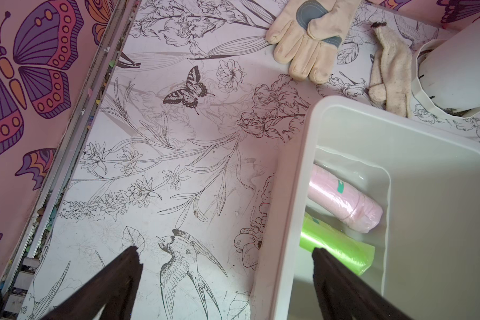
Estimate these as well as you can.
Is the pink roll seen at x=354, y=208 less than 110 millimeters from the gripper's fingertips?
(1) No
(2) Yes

(1) No

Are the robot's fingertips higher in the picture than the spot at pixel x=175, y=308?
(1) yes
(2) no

(1) yes

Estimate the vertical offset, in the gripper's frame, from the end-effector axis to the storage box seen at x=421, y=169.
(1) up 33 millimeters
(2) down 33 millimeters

(2) down 33 millimeters

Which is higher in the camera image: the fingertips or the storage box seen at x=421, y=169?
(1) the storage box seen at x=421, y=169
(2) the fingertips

(1) the storage box seen at x=421, y=169

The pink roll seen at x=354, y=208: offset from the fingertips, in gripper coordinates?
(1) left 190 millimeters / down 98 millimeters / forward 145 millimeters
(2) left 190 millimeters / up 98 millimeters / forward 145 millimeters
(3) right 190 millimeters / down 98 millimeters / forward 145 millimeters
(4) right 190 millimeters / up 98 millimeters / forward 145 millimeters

(3) right 190 millimeters / down 98 millimeters / forward 145 millimeters

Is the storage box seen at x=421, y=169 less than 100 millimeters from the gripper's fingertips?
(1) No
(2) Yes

(1) No

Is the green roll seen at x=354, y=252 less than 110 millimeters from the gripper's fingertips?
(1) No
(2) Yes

(1) No

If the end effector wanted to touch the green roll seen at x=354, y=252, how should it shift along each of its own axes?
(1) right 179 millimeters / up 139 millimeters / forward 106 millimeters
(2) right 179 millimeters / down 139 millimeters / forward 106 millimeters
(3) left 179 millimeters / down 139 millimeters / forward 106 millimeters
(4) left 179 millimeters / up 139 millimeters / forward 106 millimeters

(2) right 179 millimeters / down 139 millimeters / forward 106 millimeters

